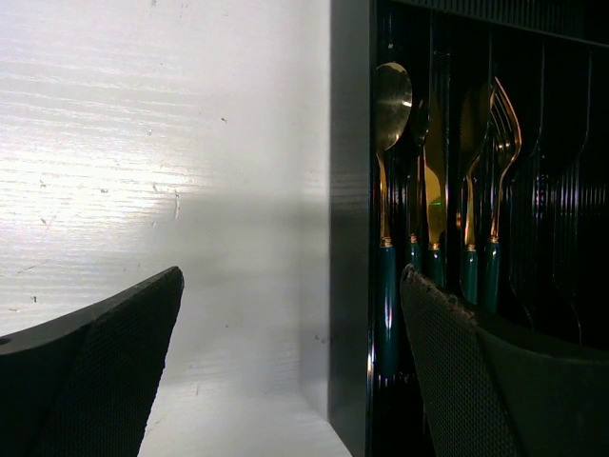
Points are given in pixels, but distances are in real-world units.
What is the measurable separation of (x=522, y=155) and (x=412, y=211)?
90 mm

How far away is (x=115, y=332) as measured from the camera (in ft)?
0.314

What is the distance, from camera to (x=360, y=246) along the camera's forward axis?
19.0cm

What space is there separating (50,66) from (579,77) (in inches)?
12.60

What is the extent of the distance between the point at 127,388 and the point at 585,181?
1.098ft

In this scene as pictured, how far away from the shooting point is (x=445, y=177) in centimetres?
24.8

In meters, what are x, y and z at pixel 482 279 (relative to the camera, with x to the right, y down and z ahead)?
(0.121, 0.032, 0.252)

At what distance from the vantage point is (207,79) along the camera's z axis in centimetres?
20.3

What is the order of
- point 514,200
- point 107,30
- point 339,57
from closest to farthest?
point 107,30
point 339,57
point 514,200

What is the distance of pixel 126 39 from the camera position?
0.189 m

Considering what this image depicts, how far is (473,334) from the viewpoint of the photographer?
0.082m

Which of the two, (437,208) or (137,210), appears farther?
(437,208)

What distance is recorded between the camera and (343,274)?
0.211m

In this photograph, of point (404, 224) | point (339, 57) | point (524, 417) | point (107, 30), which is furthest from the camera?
point (404, 224)

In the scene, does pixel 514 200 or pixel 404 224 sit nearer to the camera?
pixel 404 224

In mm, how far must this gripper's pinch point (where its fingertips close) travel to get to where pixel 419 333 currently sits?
55

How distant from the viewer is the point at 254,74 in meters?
0.211

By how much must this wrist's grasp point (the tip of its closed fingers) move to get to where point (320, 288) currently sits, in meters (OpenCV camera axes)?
(0.016, 0.018, 0.080)

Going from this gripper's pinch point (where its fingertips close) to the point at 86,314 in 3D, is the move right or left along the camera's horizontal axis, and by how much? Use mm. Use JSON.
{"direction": "left", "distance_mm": 51}

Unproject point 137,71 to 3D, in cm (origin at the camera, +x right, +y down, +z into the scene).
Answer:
(-8.6, -8.3, 19.2)

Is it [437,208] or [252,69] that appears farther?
[437,208]

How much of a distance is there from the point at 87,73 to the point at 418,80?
0.183 metres

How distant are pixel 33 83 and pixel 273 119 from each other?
4.67 inches

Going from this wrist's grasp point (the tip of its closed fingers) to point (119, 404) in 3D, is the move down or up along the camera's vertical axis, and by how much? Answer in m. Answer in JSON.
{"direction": "down", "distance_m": 0.029}

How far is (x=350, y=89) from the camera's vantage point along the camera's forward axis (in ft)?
0.650

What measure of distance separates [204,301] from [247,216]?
53mm

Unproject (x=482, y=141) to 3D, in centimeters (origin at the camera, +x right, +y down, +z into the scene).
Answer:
(11.7, -5.9, 24.3)
